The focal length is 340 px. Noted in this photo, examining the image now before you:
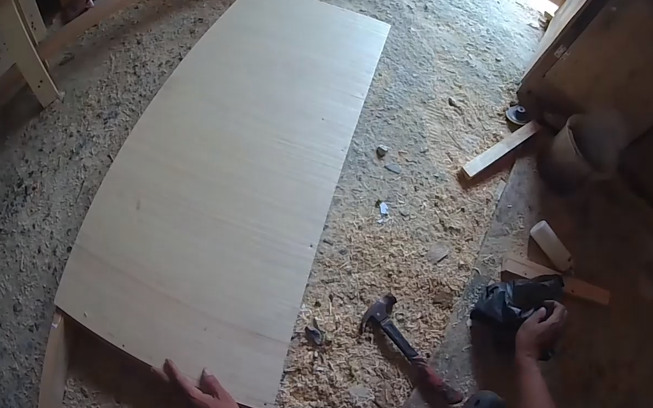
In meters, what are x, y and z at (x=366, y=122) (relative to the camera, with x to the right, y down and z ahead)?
(0.102, -0.212, 0.859)

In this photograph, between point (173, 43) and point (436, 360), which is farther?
point (173, 43)

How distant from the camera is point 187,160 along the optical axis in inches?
25.16

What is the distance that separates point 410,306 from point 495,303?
0.617 feet

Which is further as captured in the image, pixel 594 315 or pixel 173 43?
pixel 173 43

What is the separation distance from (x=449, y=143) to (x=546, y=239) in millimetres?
383

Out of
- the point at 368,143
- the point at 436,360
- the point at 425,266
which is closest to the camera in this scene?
the point at 436,360

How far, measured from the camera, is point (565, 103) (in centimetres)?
87.2

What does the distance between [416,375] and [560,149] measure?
2.233 ft

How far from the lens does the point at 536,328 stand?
51.0cm

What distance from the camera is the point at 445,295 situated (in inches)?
27.64

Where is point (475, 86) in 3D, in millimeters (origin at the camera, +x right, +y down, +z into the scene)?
(492, -394, 998)

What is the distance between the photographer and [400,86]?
3.035 ft

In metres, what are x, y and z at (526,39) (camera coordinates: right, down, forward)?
(0.858, -0.718, 1.152)

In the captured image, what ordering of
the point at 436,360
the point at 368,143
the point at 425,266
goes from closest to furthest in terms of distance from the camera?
the point at 436,360 < the point at 425,266 < the point at 368,143

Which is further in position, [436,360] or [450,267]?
[450,267]

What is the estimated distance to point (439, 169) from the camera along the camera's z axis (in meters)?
0.844

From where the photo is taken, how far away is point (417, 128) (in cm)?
87.6

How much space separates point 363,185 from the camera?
0.787 meters

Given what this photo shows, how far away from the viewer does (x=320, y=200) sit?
674mm

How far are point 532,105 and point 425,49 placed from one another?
1.424ft

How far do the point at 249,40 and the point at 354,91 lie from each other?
1.040ft

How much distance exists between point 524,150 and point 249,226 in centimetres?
83.0
